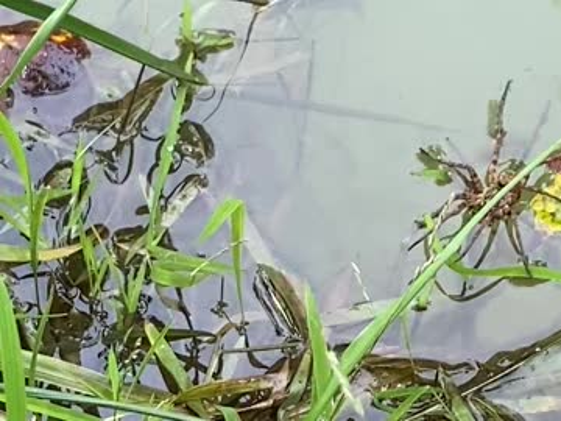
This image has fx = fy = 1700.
Find the true width of the green leaf @ [112, 373]. Report lengths in mm. Just the number. -> 4
Which has the lower depth value, the spider or the green grass blade @ [317, 346]? -> green grass blade
Estimate, in the real 3D scene, the distance from the spider @ [485, 191] to the green grass blade @ [317, 346]. Report lengths in mm. Just the number. -> 121
